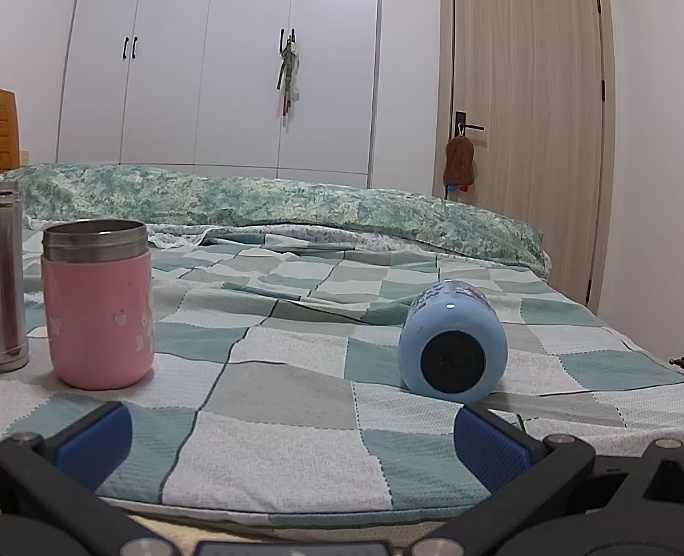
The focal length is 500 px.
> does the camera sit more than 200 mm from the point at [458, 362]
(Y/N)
Y.
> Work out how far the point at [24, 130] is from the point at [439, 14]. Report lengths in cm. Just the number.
214.2
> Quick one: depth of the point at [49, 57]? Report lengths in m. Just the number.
2.145
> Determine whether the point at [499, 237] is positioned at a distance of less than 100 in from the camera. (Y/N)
Y.
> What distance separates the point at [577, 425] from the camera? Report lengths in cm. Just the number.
28.8
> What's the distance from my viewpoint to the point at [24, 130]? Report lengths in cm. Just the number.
206.0
